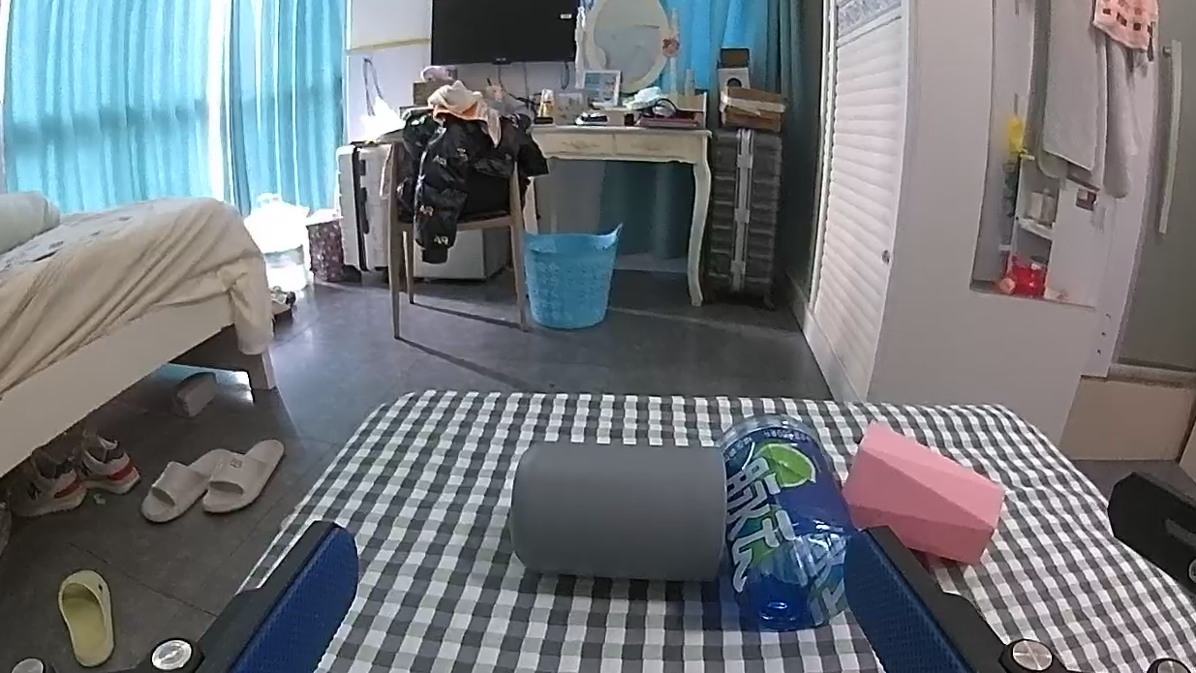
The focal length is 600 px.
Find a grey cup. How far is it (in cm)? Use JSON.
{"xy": [617, 513], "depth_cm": 27.2}
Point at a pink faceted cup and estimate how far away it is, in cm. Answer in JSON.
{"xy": [924, 506], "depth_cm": 29.0}
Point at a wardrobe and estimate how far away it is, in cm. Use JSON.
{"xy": [912, 134], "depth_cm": 103.0}
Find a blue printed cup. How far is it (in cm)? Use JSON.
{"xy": [782, 535], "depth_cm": 24.5}
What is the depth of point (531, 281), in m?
2.092
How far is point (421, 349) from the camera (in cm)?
194.0
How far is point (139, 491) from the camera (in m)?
1.085
